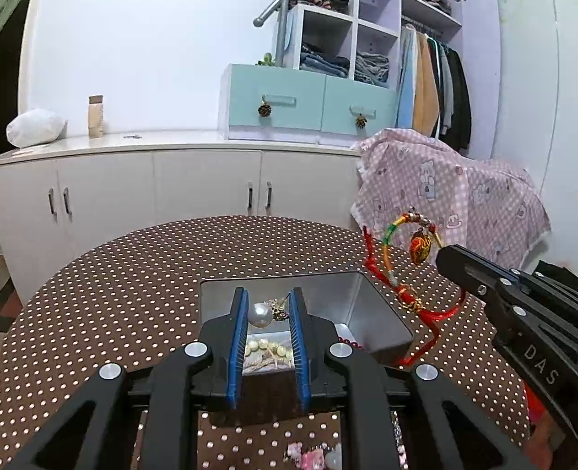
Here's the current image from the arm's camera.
**Question:** need distance point column 291, row 206 to the pink trinket at column 312, row 458
Measure in meters.
**Answer:** 0.967 m or so.

**Question:** distance camera the pink trinket at column 312, row 458
Measure in meters.
**Answer:** Around 0.140 m.

**Question:** Can you tell me whether the dotted tablecloth at column 106, row 291 or point column 115, row 122 is closer to the camera?
**Answer:** The dotted tablecloth at column 106, row 291.

**Question:** Is point column 252, row 194 less than 0.41 m away from where the picture was taken?
**Answer:** no

**Question:** How far does the camera sit from point column 291, row 206? Measure in meters.
**Answer:** Maybe 1.074 m.

**Question:** I need to know which of point column 83, row 126 and point column 152, row 440 is farther from the camera.
**Answer:** Probably point column 83, row 126.

**Question:** the depth at point column 481, row 126? Measure in meters.
**Answer:** The camera is 1.152 m from point column 481, row 126.

